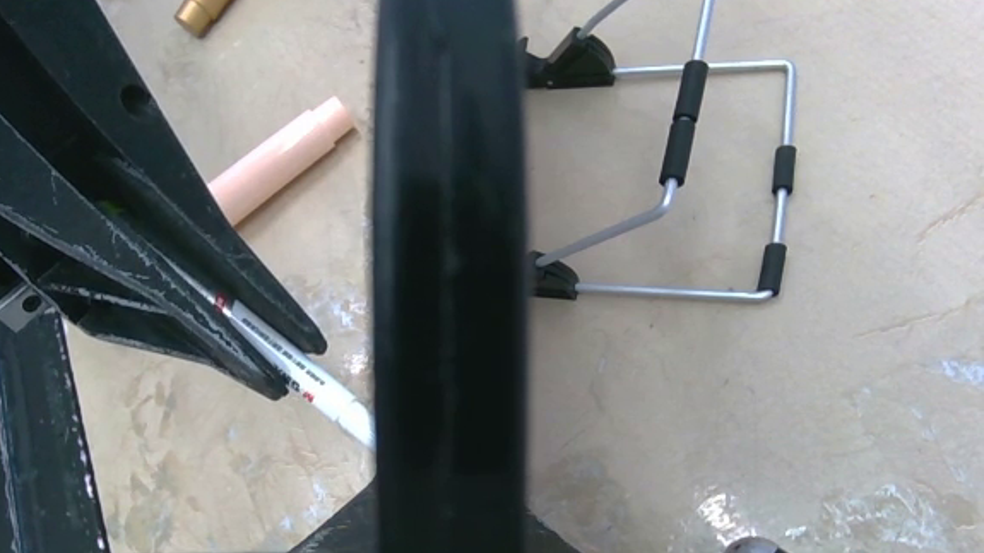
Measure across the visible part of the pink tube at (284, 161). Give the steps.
True size ≈ 3.1 cm
Edges: (267, 139), (295, 176)
Apparent size = √((295 − 267)² + (176 − 139)²) = 46 px
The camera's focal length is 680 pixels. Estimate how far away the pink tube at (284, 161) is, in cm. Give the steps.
Distance = focal length × true size / apparent size = 680 × 3.1 / 46 = 45.8 cm
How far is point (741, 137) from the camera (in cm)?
37.6
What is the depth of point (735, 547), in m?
0.260
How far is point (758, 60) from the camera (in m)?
0.388
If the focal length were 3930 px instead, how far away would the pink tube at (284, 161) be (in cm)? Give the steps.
Distance = focal length × true size / apparent size = 3930 × 3.1 / 46 = 264.8 cm
